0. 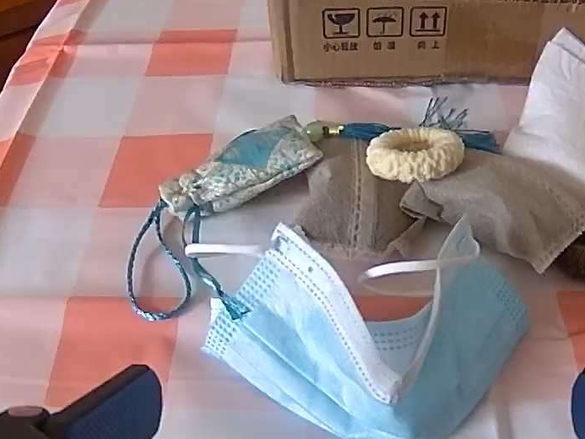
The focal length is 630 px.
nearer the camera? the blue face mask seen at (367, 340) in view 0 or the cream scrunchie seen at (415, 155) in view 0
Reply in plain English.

Of the blue face mask seen at (367, 340) in view 0 and the cream scrunchie seen at (415, 155) in view 0, nearest the camera position is the blue face mask.

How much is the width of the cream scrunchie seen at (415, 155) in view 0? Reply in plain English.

A gripper closing on the cream scrunchie seen at (415, 155) in view 0 needs an opening of about 4.7 centimetres.

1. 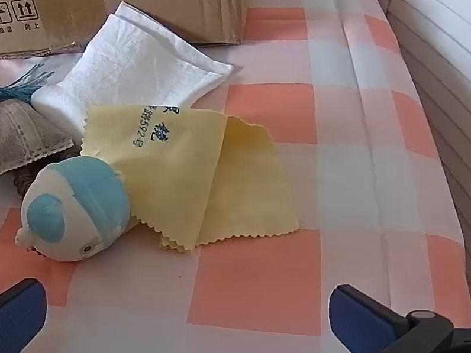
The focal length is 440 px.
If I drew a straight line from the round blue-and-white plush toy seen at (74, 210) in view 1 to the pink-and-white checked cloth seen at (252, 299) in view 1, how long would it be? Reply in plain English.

The pink-and-white checked cloth seen at (252, 299) in view 1 lies at a distance from the round blue-and-white plush toy seen at (74, 210) in view 1 of about 8.4 centimetres.

